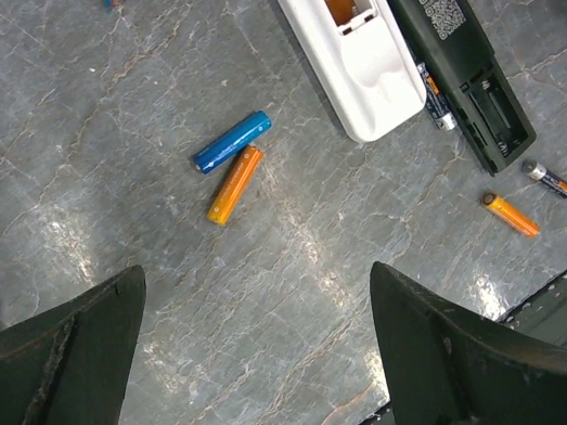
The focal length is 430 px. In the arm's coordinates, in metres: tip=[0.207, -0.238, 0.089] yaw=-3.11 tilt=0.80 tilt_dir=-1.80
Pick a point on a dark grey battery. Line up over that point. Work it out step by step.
Dark grey battery: pixel (551, 179)
Spot straight below the gripper: (219, 244)
Offset right in the picture ≈ 0.212 m
Offset up in the picture ≈ 0.033 m
Picture right, in the arm's axes = (cos(yaw), sin(yaw)) = (cos(-3.11), sin(-3.11)) = (-1.000, -0.032)
Picture up, in the arm's axes = (-sin(yaw), cos(yaw)) = (0.032, -1.000)
Move = offset right · picture right + offset up · picture up = 0.212 · (-1.000, -0.032) + 0.033 · (0.032, -1.000) = (-0.211, -0.040) m
Target = tip + move = (0.207, -0.238) + (-0.211, -0.040) = (-0.004, -0.278) m
Distance to move = √((-0.211)² + (-0.040)²) = 0.215 m
Lined up to begin with (within 0.02 m)? 0.215 ≥ 0.02, so no
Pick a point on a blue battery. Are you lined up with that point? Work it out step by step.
Blue battery: pixel (232, 142)
Spot straight below the gripper: (219, 244)
Offset right in the picture ≈ 0.006 m
Offset up in the picture ≈ 0.053 m
Picture right, in the arm's axes = (cos(yaw), sin(yaw)) = (cos(-3.11), sin(-3.11)) = (-1.000, -0.032)
Picture up, in the arm's axes = (-sin(yaw), cos(yaw)) = (0.032, -1.000)
Move = offset right · picture right + offset up · picture up = 0.006 · (-1.000, -0.032) + 0.053 · (0.032, -1.000) = (-0.004, -0.053) m
Target = tip + move = (0.207, -0.238) + (-0.004, -0.053) = (0.203, -0.291) m
Distance to move = √((-0.004)² + (-0.053)²) = 0.053 m
Lined up (within 0.02 m)? 0.053 ≥ 0.02, so no
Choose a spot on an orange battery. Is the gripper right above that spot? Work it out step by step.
Orange battery: pixel (234, 184)
Spot straight below the gripper: (219, 244)
Offset right in the picture ≈ 0.007 m
Offset up in the picture ≈ 0.032 m
Picture right, in the arm's axes = (cos(yaw), sin(yaw)) = (cos(-3.11), sin(-3.11)) = (-1.000, -0.032)
Picture up, in the arm's axes = (-sin(yaw), cos(yaw)) = (0.032, -1.000)
Move = offset right · picture right + offset up · picture up = 0.007 · (-1.000, -0.032) + 0.032 · (0.032, -1.000) = (-0.006, -0.032) m
Target = tip + move = (0.207, -0.238) + (-0.006, -0.032) = (0.201, -0.270) m
Distance to move = √((-0.006)² + (-0.032)²) = 0.033 m
Lined up (within 0.02 m)? 0.033 ≥ 0.02, so no
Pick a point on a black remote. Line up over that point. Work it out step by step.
Black remote: pixel (462, 59)
Spot straight below the gripper: (219, 244)
Offset right in the picture ≈ 0.134 m
Offset up in the picture ≈ 0.100 m
Picture right, in the arm's axes = (cos(yaw), sin(yaw)) = (cos(-3.11), sin(-3.11)) = (-1.000, -0.032)
Picture up, in the arm's axes = (-sin(yaw), cos(yaw)) = (0.032, -1.000)
Move = offset right · picture right + offset up · picture up = 0.134 · (-1.000, -0.032) + 0.100 · (0.032, -1.000) = (-0.131, -0.104) m
Target = tip + move = (0.207, -0.238) + (-0.131, -0.104) = (0.076, -0.342) m
Distance to move = √((-0.131)² + (-0.104)²) = 0.167 m
Lined up to begin with (within 0.02 m)? 0.167 ≥ 0.02, so no
